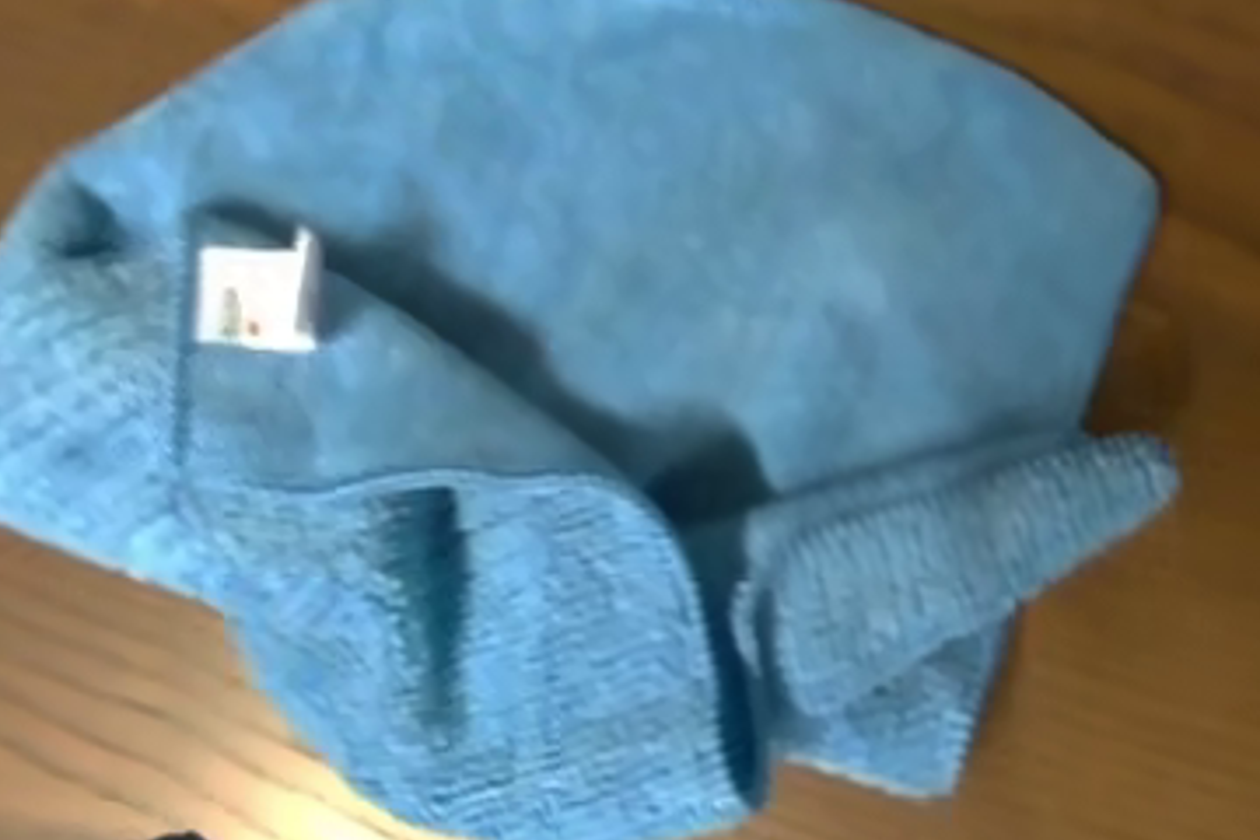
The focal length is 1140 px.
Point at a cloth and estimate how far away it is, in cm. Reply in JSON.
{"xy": [610, 362], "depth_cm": 25.1}
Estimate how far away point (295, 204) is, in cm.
25.2
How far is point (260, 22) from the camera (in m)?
0.261
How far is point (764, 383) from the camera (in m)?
0.248
